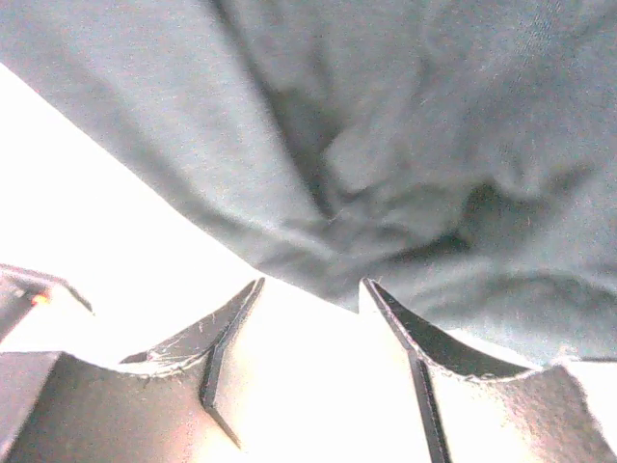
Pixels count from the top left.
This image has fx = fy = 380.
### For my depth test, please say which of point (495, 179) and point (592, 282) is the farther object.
point (592, 282)

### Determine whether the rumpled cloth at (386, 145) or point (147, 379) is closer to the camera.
point (147, 379)

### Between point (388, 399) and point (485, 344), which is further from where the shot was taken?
point (485, 344)

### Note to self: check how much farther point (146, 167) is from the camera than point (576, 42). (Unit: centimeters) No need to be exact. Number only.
11

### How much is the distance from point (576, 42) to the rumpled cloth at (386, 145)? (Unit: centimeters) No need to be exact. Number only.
7

